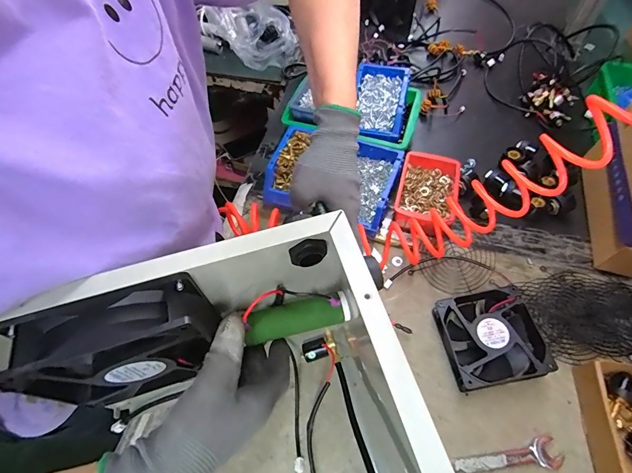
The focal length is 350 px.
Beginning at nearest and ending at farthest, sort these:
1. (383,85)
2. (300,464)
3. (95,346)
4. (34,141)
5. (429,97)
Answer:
(34,141)
(95,346)
(300,464)
(383,85)
(429,97)

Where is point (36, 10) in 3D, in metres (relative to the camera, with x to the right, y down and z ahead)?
(-0.134, -0.109, 0.169)

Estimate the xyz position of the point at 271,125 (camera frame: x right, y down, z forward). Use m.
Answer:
(-0.152, -0.382, 1.192)

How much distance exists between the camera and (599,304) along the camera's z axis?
1.676 feet

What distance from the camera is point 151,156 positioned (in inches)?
9.36

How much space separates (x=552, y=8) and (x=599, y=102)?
101.3 cm

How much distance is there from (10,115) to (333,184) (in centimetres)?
22.1

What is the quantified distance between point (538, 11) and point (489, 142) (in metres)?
0.729

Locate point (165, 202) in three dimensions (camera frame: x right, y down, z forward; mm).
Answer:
(-110, -25, 259)

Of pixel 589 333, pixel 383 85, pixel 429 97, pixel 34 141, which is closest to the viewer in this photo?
pixel 34 141

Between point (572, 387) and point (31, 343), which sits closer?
point (31, 343)

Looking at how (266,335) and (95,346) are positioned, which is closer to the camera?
(95,346)

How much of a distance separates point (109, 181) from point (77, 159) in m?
0.021

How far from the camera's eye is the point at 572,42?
82.4 cm

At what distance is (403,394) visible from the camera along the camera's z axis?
0.177 metres

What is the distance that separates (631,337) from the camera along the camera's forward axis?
1.586 ft

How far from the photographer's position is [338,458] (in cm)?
43.7

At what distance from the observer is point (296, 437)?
0.447 m

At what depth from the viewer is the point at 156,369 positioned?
273 millimetres

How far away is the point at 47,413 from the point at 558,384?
609mm

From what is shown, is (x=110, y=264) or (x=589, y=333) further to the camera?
(x=589, y=333)

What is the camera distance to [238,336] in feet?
0.879

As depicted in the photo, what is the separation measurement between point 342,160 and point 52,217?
8.80 inches
